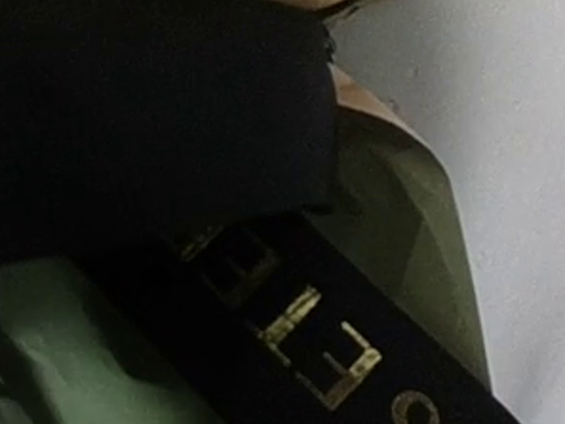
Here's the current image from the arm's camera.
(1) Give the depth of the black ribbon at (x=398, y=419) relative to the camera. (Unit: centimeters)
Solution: ~7.6cm
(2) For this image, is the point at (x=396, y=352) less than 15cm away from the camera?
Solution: yes
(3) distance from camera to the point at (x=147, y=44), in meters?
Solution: ~0.063m
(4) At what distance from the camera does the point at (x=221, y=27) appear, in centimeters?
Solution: ~6.7cm
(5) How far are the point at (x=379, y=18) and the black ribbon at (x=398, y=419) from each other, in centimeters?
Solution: ~9.1cm
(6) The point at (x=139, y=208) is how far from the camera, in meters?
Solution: ~0.061m
